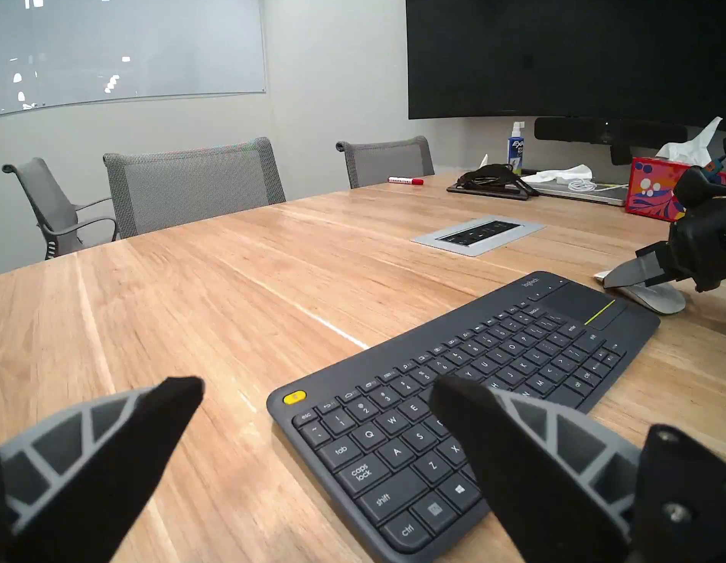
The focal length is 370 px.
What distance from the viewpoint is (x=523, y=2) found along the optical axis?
1126 millimetres

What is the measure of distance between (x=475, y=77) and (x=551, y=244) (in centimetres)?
103.9

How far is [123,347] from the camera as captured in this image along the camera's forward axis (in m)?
0.328

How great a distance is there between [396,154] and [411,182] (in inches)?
9.20

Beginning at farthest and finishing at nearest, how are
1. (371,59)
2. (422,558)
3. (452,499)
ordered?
(371,59)
(452,499)
(422,558)

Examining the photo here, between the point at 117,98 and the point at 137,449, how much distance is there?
2.666 meters

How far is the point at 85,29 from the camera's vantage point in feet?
5.714

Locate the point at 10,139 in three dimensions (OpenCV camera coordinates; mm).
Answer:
(-1994, -824, 1654)

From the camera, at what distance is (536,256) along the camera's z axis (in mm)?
544

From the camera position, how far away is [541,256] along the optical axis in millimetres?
543

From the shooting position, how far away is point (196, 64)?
223.7cm

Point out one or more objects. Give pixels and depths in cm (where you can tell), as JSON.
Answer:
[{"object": "mouse", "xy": [657, 300], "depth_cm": 38.0}, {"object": "keyboard", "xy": [420, 406]}]

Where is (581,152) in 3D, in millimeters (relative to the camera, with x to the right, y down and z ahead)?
(772, -449, 1276)

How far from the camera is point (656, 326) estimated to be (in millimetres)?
331

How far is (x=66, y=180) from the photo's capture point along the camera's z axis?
1926mm

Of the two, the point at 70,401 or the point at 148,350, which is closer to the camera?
the point at 70,401

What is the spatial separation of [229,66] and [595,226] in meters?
2.564

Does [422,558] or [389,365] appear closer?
[422,558]
